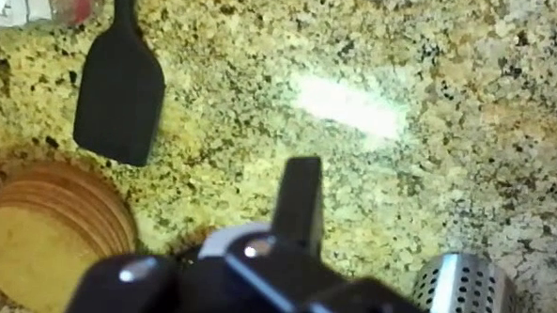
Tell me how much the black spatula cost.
Can't tell the price from the photo.
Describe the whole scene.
The camera looks down at a speckled tan granite counter with a bright glare on it. A black spatula lies at the upper left, a stack of round brown items sits at the lower left, and a perforated metal object is at the lower right. Dark gripper parts fill the bottom center.
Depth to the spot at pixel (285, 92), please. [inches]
Approximately 29.0 inches.
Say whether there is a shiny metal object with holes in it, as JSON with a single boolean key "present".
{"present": true}
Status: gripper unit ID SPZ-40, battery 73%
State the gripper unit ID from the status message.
SPZ-40
